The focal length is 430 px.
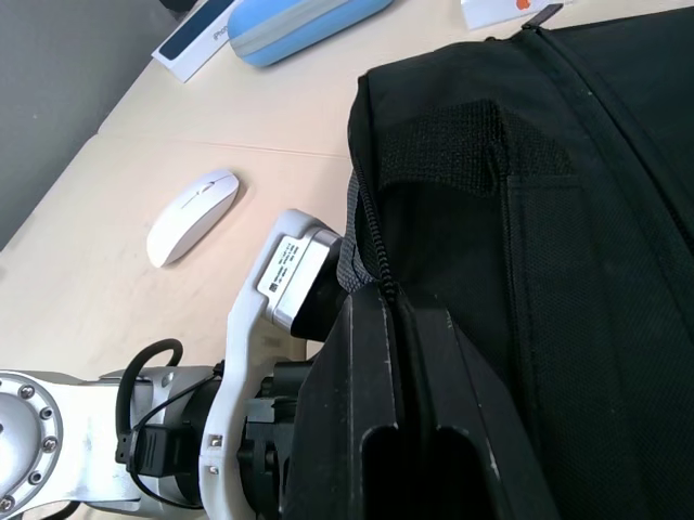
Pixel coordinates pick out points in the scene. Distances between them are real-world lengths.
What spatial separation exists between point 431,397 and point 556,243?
2.52 inches

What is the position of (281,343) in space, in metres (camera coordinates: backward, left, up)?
(-0.168, 0.026, -0.034)

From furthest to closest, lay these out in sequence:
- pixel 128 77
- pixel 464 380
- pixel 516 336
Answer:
pixel 128 77 > pixel 516 336 > pixel 464 380

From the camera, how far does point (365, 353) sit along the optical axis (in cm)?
6.8

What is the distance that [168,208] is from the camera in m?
0.41

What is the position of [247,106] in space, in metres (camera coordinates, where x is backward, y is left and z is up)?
(-0.470, 0.110, 0.168)

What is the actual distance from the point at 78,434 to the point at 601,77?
280mm

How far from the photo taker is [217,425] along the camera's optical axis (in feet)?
0.48

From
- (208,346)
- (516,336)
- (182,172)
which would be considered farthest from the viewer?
(182,172)

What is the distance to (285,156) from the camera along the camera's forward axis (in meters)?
0.39

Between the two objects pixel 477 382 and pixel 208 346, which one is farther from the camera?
pixel 208 346

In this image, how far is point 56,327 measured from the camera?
0.42 meters

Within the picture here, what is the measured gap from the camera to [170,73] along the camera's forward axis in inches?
25.18

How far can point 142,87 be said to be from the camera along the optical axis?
0.67 meters

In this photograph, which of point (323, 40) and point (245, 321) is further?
point (323, 40)

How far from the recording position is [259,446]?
0.456ft

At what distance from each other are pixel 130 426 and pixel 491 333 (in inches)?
5.89

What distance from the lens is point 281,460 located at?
134mm

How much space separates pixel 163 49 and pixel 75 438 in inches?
23.62

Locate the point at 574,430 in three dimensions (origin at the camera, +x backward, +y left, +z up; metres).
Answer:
(-0.084, -0.045, -0.034)

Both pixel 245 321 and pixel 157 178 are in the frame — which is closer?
pixel 245 321

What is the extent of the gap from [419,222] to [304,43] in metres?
0.41
